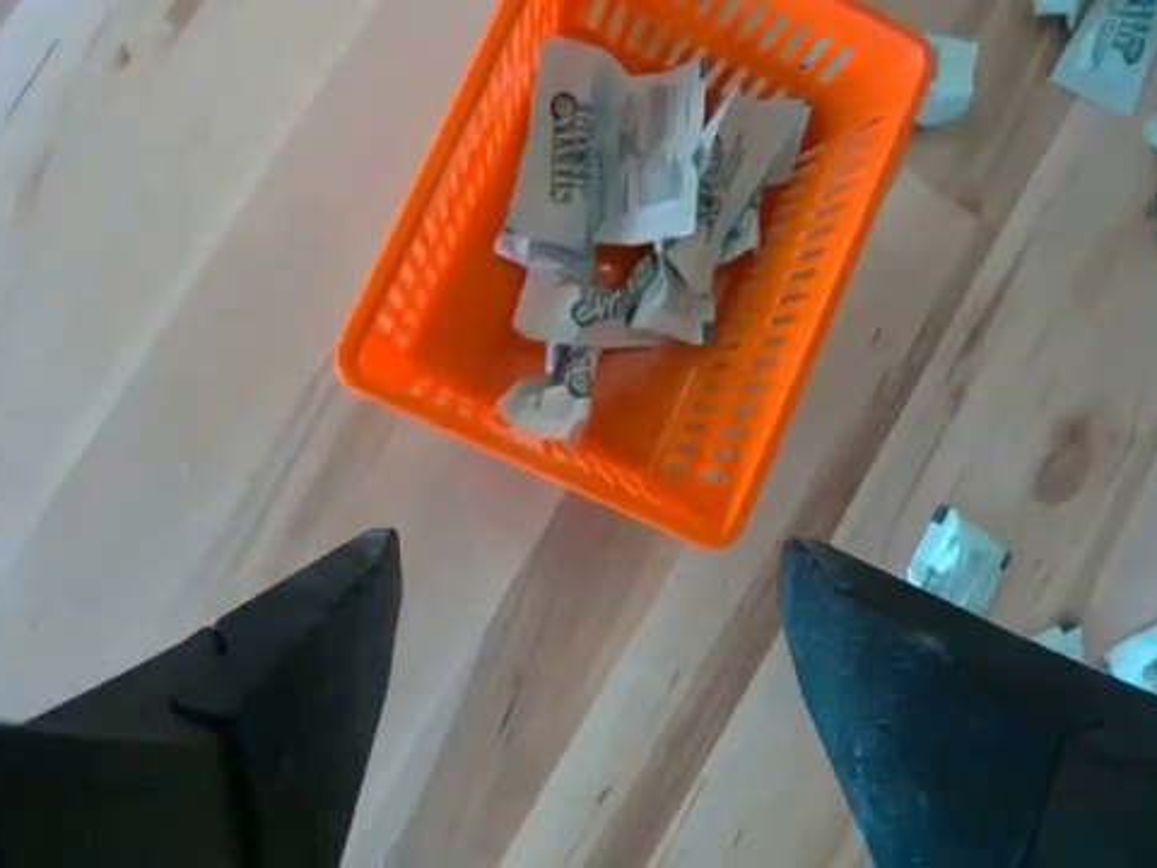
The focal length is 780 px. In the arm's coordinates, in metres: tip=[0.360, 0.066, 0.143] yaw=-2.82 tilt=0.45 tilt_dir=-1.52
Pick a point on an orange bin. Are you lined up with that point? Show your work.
Orange bin: at (666, 459)
Spot straight below the gripper: (506, 537)
Gap right in the image ≈ 0.052 m
Gap up in the image ≈ 0.026 m
Image right, in the arm's axes = (cos(yaw), sin(yaw)) = (cos(-2.82), sin(-2.82)) = (-0.949, -0.316)
Image up, in the arm's axes = (-sin(yaw), cos(yaw)) = (0.316, -0.949)
Move = gap right · image right + gap up · image up = 0.052 · (-0.949, -0.316) + 0.026 · (0.316, -0.949) = (-0.041, -0.041) m
Target = tip + move = (0.360, 0.066) + (-0.041, -0.041) = (0.319, 0.025) m
Distance to move = √((-0.041)² + (-0.041)²) = 0.058 m
Lined up (within 0.02 m)? 0.058 ≥ 0.02, so no
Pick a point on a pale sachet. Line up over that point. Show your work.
Pale sachet: at (1112, 49)
Spot straight below the gripper: (506, 537)
Gap right in the image ≈ 0.222 m
Gap up in the image ≈ 0.177 m
Image right, in the arm's axes = (cos(yaw), sin(yaw)) = (cos(-2.82), sin(-2.82)) = (-0.949, -0.316)
Image up, in the arm's axes = (-sin(yaw), cos(yaw)) = (0.316, -0.949)
Move = gap right · image right + gap up · image up = 0.222 · (-0.949, -0.316) + 0.177 · (0.316, -0.949) = (-0.155, -0.238) m
Target = tip + move = (0.360, 0.066) + (-0.155, -0.238) = (0.205, -0.172) m
Distance to move = √((-0.155)² + (-0.238)²) = 0.284 m
Lined up to begin with (within 0.02 m)? 0.284 ≥ 0.02, so no
